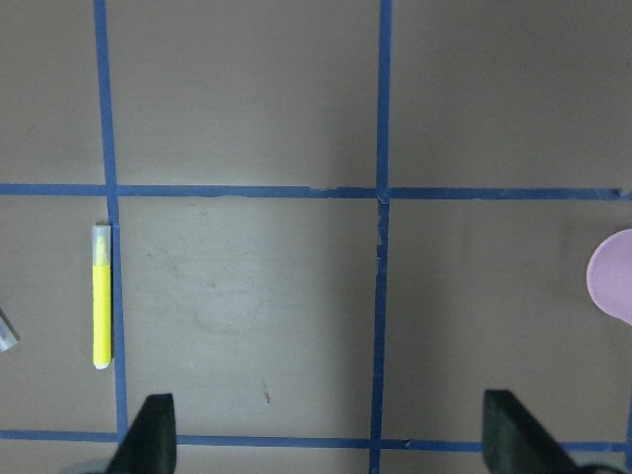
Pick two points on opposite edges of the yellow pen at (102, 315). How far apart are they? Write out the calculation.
Physical span ≈ 13.3 cm
Endpoints: (102, 225), (102, 368)
Span in pixels = 368 - 225 = 143 px
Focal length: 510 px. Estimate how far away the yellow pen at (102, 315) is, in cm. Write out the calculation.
Distance = focal length × physical span / span in pixels = 510 × 13.3 / 143 = 47.4 cm
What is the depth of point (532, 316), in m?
0.460
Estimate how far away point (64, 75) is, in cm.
43.7
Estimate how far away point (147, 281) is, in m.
0.463
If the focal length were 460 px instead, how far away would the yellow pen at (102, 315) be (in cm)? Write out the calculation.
Distance = focal length × physical span / span in pixels = 460 × 13.3 / 143 = 42.8 cm
